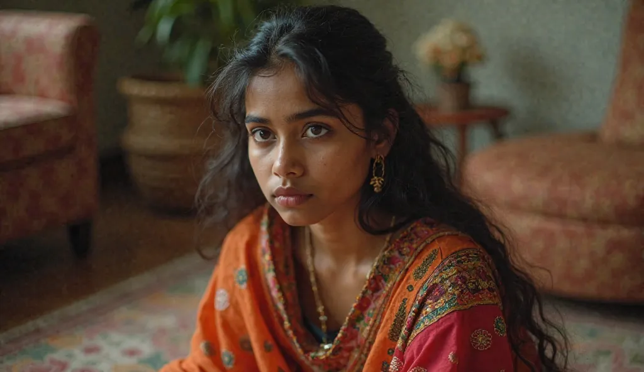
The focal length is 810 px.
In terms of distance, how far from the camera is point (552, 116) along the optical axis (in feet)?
11.1

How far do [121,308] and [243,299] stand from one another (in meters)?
1.00

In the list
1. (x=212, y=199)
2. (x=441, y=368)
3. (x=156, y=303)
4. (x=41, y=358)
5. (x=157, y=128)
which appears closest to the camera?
(x=441, y=368)

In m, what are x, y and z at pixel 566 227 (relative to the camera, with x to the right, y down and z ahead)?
(0.66, 0.11, 2.19)

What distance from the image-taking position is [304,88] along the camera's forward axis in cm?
120

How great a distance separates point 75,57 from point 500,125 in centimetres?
182

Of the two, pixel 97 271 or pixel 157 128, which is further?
pixel 157 128

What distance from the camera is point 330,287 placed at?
146 centimetres

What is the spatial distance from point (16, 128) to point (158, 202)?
958 millimetres

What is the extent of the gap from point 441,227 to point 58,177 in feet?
5.14

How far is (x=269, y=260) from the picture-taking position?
145 centimetres

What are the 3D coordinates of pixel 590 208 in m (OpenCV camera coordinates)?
(0.71, 0.06, 2.13)

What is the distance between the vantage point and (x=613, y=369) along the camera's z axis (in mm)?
1941

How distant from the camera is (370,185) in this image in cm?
138

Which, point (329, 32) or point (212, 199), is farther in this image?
point (212, 199)

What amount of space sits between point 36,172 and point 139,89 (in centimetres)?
76

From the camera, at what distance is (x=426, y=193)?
1393 mm

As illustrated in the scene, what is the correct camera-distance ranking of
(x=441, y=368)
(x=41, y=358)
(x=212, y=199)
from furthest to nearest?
1. (x=41, y=358)
2. (x=212, y=199)
3. (x=441, y=368)

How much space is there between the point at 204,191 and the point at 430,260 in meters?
0.59

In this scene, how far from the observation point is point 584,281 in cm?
220

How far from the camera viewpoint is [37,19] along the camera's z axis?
2680 millimetres

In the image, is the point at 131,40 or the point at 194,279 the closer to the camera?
the point at 194,279

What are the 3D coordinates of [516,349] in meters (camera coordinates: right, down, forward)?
(0.33, 0.28, 1.39)
